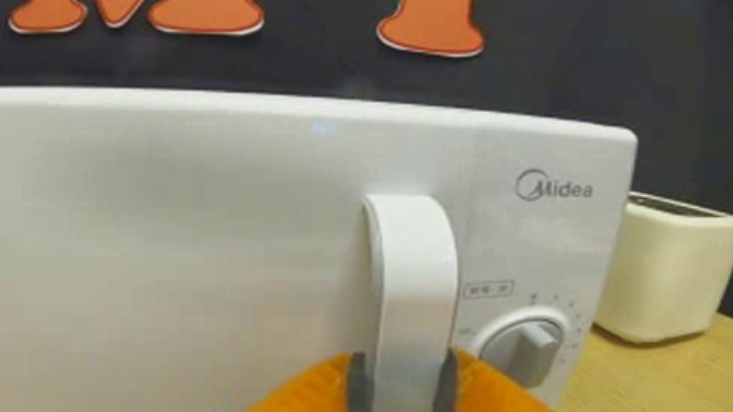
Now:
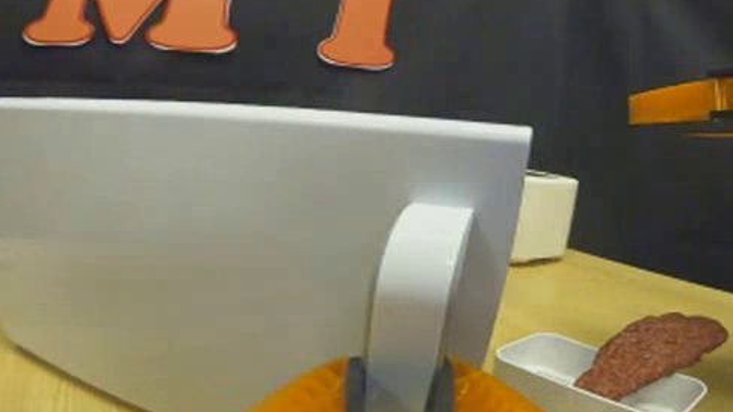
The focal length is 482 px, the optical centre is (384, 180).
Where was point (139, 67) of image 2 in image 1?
[144, 55]
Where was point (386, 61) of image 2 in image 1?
[472, 46]
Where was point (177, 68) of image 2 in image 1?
[191, 56]
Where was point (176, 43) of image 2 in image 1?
[185, 23]
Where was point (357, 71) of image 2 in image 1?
[433, 59]
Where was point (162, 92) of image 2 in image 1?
[161, 84]
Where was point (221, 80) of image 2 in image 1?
[248, 70]
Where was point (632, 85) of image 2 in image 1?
out of view
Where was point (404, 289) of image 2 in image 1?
moved
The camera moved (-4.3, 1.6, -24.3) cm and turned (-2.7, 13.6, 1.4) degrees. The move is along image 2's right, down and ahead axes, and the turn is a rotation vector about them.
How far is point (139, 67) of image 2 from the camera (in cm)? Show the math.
Match in image 1: (144, 55)
Lens distortion: too large to triangulate
Depth by eye ≈ 70.5 cm
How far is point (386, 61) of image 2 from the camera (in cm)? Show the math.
Match in image 1: (472, 46)
Lens distortion: too large to triangulate
Depth by eye ≈ 84.6 cm
